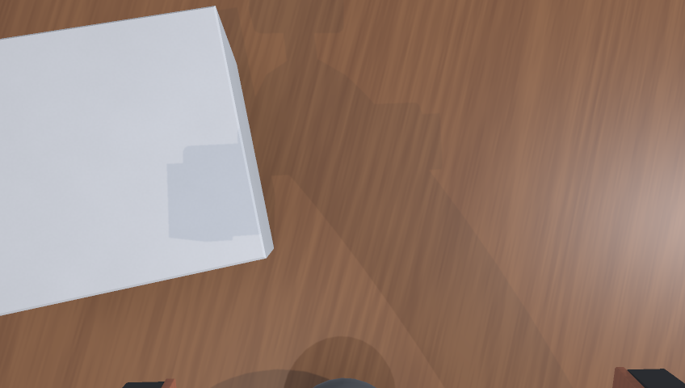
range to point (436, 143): 25.0 cm
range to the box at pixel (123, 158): 16.8 cm
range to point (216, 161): 17.2 cm
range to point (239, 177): 17.2 cm
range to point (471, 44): 25.5 cm
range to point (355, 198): 24.4 cm
